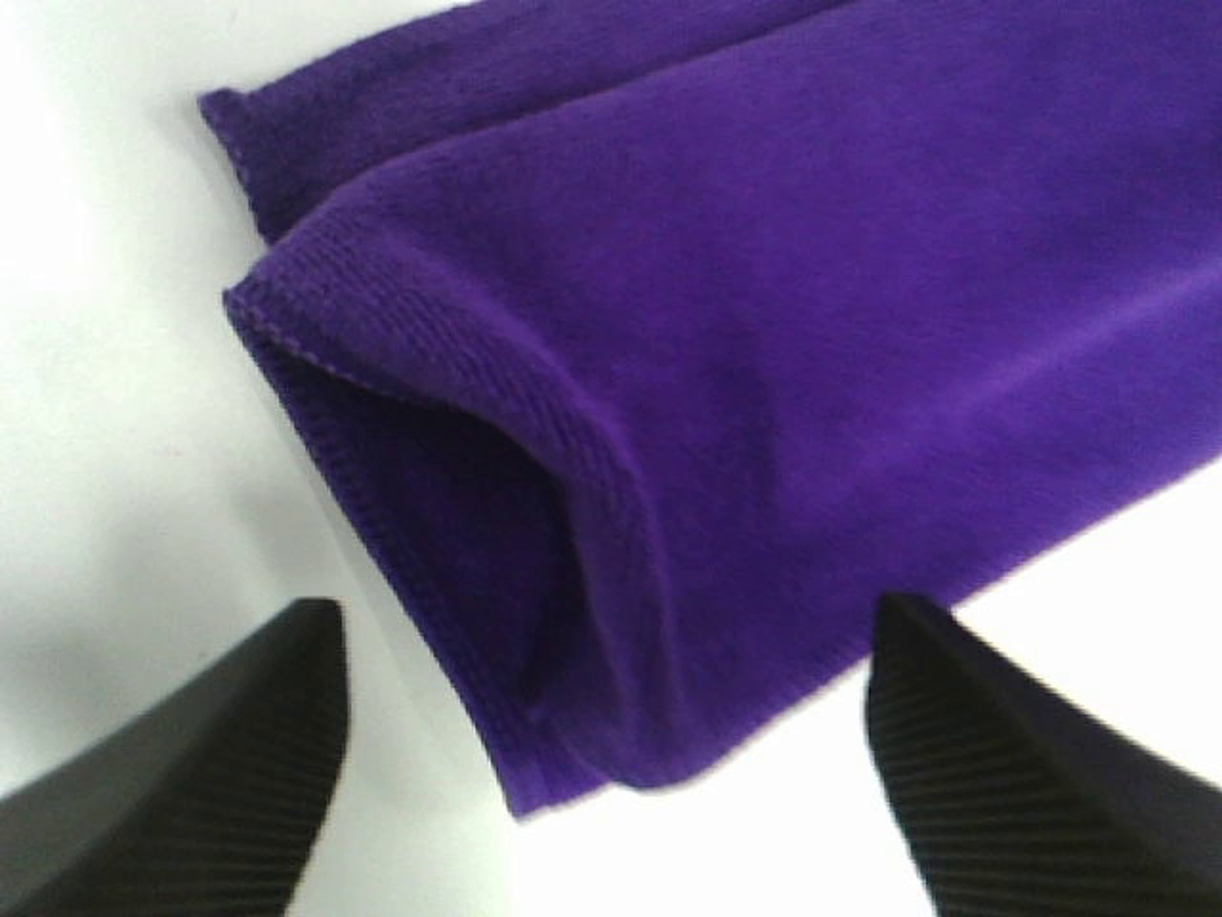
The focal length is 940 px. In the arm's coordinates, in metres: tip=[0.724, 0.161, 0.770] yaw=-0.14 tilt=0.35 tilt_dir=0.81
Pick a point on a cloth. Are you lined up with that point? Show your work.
Cloth: at (676, 329)
Going straight down, the gripper lands at: (565, 602)
Error right in the picture ≈ 0.018 m
Error up in the picture ≈ 0.043 m
Picture right, in the arm's axes = (cos(yaw), sin(yaw)) = (cos(-0.14), sin(-0.14)) = (0.990, -0.140)
Picture up, in the arm's axes = (-sin(yaw), cos(yaw)) = (0.140, 0.990)
Move = error right * picture right + error up * picture up = 0.018 * (0.990, -0.140) + 0.043 * (0.140, 0.990) = (0.024, 0.040) m
Goal = tip + move = (0.724, 0.161) + (0.024, 0.040) = (0.748, 0.201) m
Length of the move = sqrt(0.024^2 + 0.040^2) = 0.047 m
Lined up (within 0.02 m)? 0.047 >= 0.02, so no
